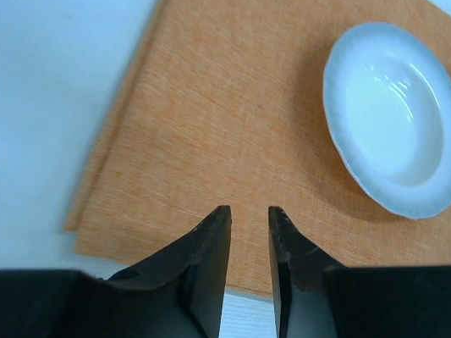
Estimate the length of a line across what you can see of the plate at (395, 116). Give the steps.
Real size ≈ 18.0 cm
Opposite edges: (351, 29), (441, 210)
Size in pixels = √((441 − 351)² + (210 − 29)²) = 202 px
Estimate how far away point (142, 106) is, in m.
0.212
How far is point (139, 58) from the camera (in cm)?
22.3
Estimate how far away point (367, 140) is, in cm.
30.8
